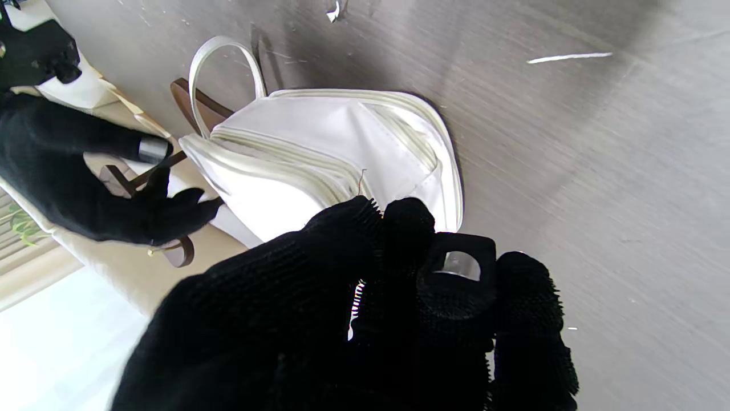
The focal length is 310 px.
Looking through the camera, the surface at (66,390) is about 47.1 centimeters away.
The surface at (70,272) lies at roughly 57.1 centimeters from the camera.
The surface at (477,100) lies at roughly 18.5 centimeters from the camera.
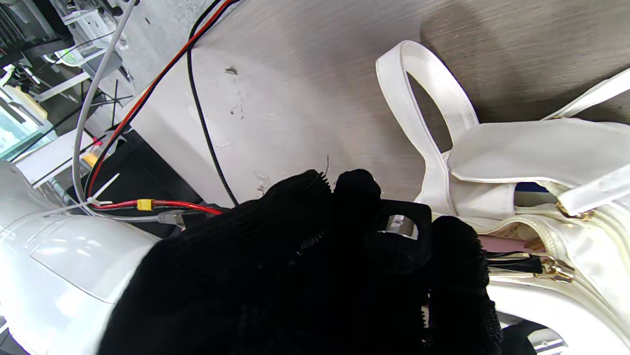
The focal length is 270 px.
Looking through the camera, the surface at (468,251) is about 9.4 centimeters away.
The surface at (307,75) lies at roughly 27.0 centimeters from the camera.
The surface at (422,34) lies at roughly 18.1 centimeters from the camera.
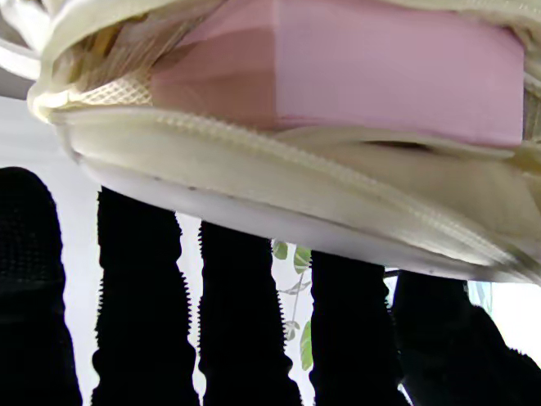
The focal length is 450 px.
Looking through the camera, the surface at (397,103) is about 10.5 centimeters away.
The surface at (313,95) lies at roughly 9.5 centimeters from the camera.
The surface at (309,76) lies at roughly 9.5 centimeters from the camera.
